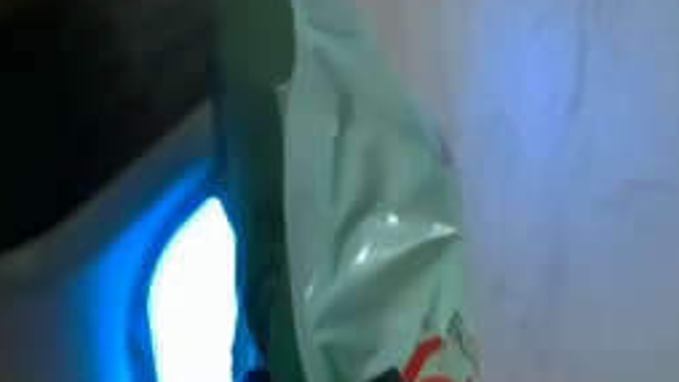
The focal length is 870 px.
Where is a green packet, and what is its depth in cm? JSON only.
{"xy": [332, 153], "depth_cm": 8.7}
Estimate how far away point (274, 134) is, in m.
0.086
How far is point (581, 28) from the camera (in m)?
0.225
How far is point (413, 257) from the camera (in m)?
0.090
